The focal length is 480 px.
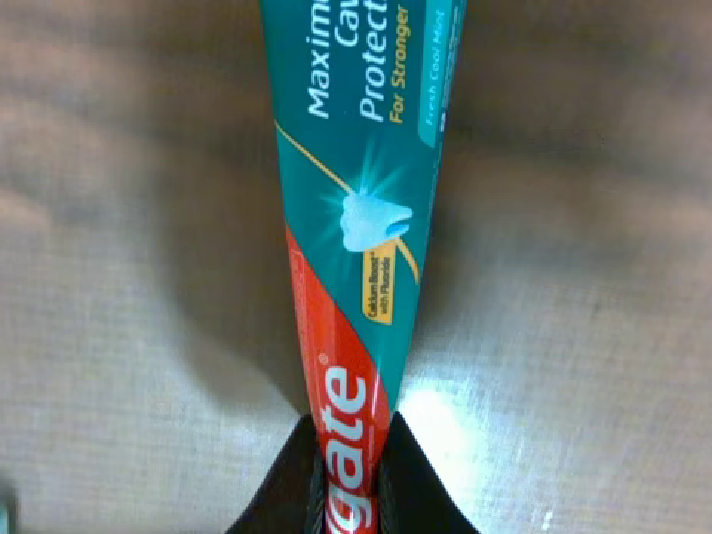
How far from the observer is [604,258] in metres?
0.089

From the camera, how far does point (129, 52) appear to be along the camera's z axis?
0.252 ft

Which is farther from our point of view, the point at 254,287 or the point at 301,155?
the point at 254,287

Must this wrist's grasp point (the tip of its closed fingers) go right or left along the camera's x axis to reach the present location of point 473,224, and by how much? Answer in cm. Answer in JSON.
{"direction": "right", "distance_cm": 2.5}

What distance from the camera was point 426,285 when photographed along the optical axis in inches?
3.59

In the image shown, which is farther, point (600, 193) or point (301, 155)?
point (600, 193)

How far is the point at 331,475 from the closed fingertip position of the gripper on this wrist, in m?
0.017

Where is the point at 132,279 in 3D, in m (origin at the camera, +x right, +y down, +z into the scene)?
(-0.043, 0.002, 0.091)

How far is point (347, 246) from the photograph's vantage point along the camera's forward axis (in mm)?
63

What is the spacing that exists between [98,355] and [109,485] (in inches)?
1.40

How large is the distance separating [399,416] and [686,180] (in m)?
0.065

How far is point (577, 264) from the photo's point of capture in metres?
0.090

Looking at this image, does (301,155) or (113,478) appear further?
(113,478)

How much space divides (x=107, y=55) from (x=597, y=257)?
9.2 centimetres

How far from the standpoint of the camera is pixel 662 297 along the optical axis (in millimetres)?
92

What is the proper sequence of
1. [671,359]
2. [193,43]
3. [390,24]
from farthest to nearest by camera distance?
[671,359], [193,43], [390,24]

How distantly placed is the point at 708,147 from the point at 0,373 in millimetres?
142

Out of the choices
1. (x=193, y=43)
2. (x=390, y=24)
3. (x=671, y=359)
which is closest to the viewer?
(x=390, y=24)

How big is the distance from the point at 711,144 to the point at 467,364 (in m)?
0.057

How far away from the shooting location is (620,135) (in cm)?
8.1

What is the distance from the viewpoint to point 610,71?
3.06 inches

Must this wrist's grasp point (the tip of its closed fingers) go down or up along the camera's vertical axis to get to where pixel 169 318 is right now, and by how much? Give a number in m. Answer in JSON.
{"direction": "up", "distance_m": 0.024}

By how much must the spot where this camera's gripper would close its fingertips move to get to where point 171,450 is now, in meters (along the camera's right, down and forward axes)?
(-0.037, 0.007, 0.011)

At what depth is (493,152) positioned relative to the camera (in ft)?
0.270

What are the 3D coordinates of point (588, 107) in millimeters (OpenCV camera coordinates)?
(38, -26, 80)

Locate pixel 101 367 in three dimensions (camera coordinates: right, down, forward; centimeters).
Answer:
(-5.3, 2.1, 9.8)

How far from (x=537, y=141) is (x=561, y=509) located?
0.084 metres
